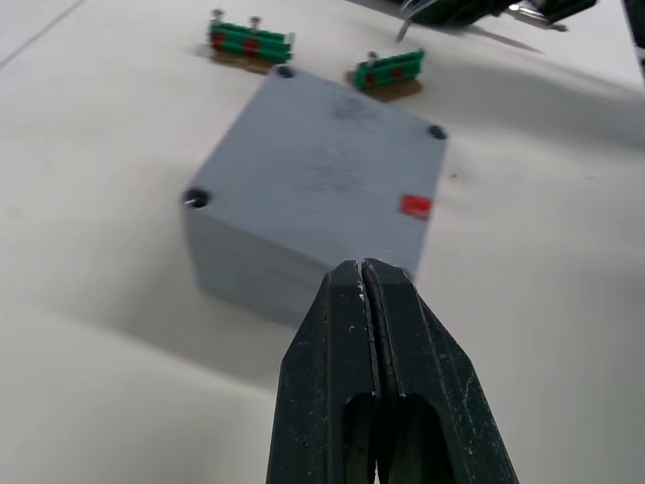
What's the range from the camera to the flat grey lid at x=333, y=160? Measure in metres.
Roughly 0.132m.
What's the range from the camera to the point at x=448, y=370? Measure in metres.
Roughly 0.062m.
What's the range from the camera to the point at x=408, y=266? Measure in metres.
Roughly 0.117m.
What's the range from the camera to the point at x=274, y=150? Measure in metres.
Roughly 0.129m.
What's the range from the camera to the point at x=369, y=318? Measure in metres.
Roughly 0.071m.
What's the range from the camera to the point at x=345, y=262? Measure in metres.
Roughly 0.100m.
